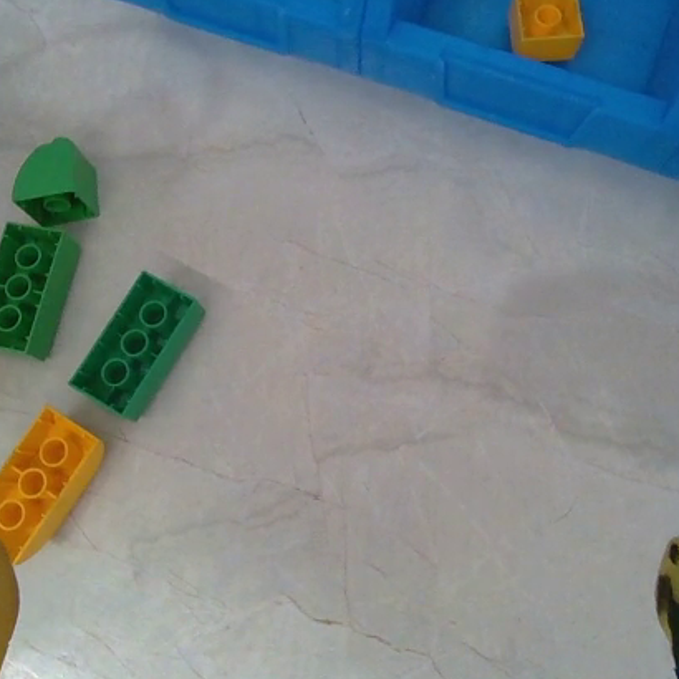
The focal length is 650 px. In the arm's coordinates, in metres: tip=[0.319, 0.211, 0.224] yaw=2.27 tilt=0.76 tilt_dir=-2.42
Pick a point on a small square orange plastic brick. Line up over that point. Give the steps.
Small square orange plastic brick: pixel (544, 12)
Where the gripper would land: (345, 547)
Offset right in the image ≈ 0.109 m
Offset up in the image ≈ 0.264 m
Image right, in the arm's axes = (cos(yaw), sin(yaw)) = (cos(2.27), sin(2.27)) = (-0.644, 0.765)
Image up, in the arm's axes = (-sin(yaw), cos(yaw)) = (-0.765, -0.644)
Move = offset right × image right + offset up × image up = 0.109 × (-0.644, 0.765) + 0.264 × (-0.765, -0.644) = (-0.272, -0.087) m
New position = tip + move = (0.319, 0.211) + (-0.272, -0.087) = (0.047, 0.124) m
Distance to move = √((-0.272)² + (-0.087)²) = 0.286 m
Lined up to begin with (within 0.02 m)? 0.286 ≥ 0.02, so no
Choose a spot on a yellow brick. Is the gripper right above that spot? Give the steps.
Yellow brick: pixel (25, 504)
Where the gripper would land: (345, 547)
Offset right in the image ≈ -0.141 m
Offset up in the image ≈ 0.019 m
Image right, in the arm's axes = (cos(yaw), sin(yaw)) = (cos(2.27), sin(2.27)) = (-0.644, 0.765)
Image up, in the arm's axes = (-sin(yaw), cos(yaw)) = (-0.765, -0.644)
Move = offset right × image right + offset up × image up = -0.141 × (-0.644, 0.765) + 0.019 × (-0.765, -0.644) = (0.076, -0.120) m
New position = tip + move = (0.319, 0.211) + (0.076, -0.120) = (0.395, 0.091) m
Distance to move = √(0.076² + (-0.120)²) = 0.142 m
Lined up (within 0.02 m)? 0.142 ≥ 0.02, so no
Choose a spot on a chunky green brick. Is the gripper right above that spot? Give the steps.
Chunky green brick: pixel (55, 189)
Where the gripper would land: (345, 547)
Offset right in the image ≈ -0.137 m
Offset up in the image ≈ 0.166 m
Image right, in the arm's axes = (cos(yaw), sin(yaw)) = (cos(2.27), sin(2.27)) = (-0.644, 0.765)
Image up, in the arm's axes = (-sin(yaw), cos(yaw)) = (-0.765, -0.644)
Move = offset right × image right + offset up × image up = -0.137 × (-0.644, 0.765) + 0.166 × (-0.765, -0.644) = (-0.039, -0.212) m
New position = tip + move = (0.319, 0.211) + (-0.039, -0.212) = (0.280, -0.001) m
Distance to move = √((-0.039)² + (-0.212)²) = 0.216 m
Lined up (within 0.02 m)? 0.216 ≥ 0.02, so no
